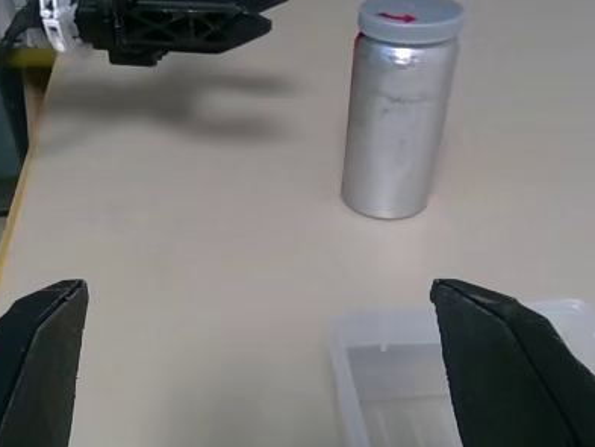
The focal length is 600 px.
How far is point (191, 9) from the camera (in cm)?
33.5
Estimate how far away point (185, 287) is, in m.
0.315
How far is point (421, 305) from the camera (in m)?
0.294
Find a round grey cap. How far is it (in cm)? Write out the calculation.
Location: (391, 17)
Edges: (359, 19), (462, 19)
Span in pixels = 462 - 359 = 103 px
Physical span ~ 5.0 cm
Distance from the camera = focal length * physical span / span in pixels = 600 * 5.0 / 103 = 29.1 cm
